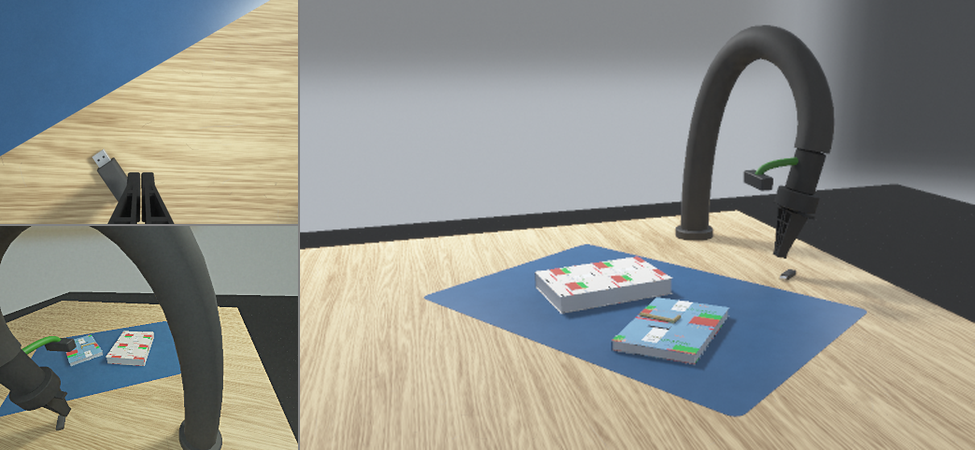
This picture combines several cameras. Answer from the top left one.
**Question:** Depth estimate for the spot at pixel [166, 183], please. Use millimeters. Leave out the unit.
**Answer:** 185

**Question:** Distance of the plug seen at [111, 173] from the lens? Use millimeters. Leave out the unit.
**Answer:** 169

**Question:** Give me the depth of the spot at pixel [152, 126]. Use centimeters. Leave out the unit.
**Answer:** 18.1

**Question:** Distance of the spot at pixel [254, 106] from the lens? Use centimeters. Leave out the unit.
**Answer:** 19.1

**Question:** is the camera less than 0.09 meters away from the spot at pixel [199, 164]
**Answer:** no

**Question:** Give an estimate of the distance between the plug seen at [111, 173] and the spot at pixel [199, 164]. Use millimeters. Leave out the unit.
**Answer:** 83

